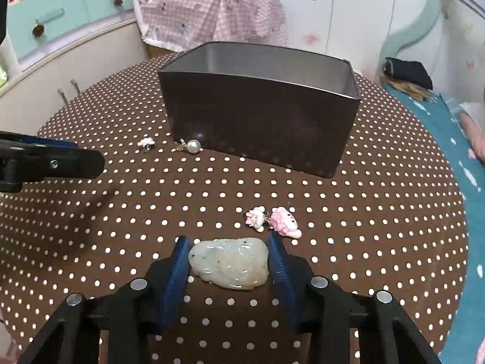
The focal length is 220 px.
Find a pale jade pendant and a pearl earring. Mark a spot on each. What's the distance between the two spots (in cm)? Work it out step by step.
Pale jade pendant: at (228, 268), depth ≈ 11.1 cm
Pearl earring: at (192, 145), depth ≈ 17.9 cm
Difference across the image ≈ 8.2 cm
Depth difference = 17.9 - 11.1 = 6.8 cm
Straight-line distance = √(difference across the image² + depth difference²) = √(8.2² + 6.8²) = 10.7 cm
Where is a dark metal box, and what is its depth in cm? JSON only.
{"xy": [259, 118], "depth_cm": 15.1}
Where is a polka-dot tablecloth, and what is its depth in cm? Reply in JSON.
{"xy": [374, 179], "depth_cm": 15.6}
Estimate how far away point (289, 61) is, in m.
0.19
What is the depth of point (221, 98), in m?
0.15
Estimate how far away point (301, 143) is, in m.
0.15
